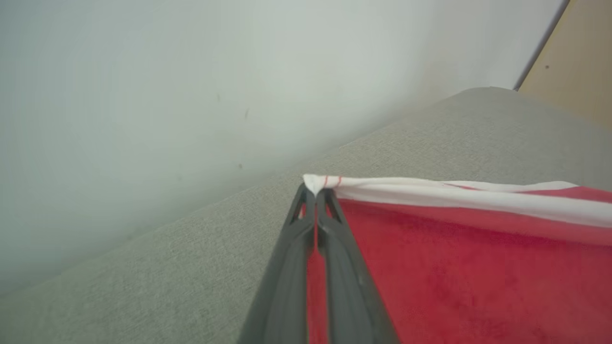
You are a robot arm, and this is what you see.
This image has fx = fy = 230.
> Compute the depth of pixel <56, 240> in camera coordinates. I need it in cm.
28.1 cm, roughly.
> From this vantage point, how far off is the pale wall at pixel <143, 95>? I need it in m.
Roughly 0.254 m.
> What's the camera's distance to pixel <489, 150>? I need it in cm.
Close to 29.7 cm.
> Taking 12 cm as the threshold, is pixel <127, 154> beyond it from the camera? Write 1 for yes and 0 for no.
1
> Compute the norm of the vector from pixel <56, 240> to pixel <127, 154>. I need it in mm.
It's about 148 mm.
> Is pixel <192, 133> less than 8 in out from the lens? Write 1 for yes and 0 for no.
0
